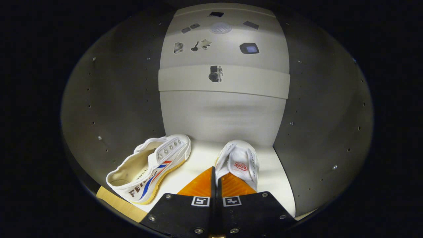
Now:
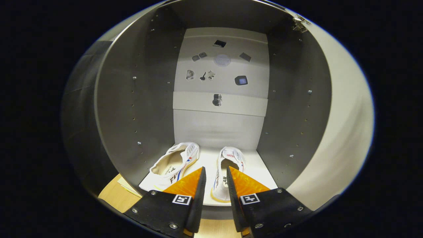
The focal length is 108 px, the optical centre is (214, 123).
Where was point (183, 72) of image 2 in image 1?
[170, 47]
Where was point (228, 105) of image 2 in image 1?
[233, 81]
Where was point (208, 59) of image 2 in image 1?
[201, 29]
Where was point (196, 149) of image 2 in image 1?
[183, 146]
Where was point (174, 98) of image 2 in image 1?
[160, 77]
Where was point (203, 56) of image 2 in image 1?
[195, 26]
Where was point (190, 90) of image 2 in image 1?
[179, 65]
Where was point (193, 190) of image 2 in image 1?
on the gripper
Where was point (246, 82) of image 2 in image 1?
[256, 51]
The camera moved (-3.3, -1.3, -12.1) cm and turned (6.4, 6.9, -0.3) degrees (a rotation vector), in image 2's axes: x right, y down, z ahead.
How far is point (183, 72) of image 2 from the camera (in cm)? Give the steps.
Match in image 1: (170, 47)
Lens distortion: too large to triangulate
Estimated depth ≈ 33.8 cm
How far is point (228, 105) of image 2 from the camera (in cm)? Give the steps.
Match in image 1: (233, 81)
Lens distortion: too large to triangulate
Estimated depth ≈ 36.1 cm
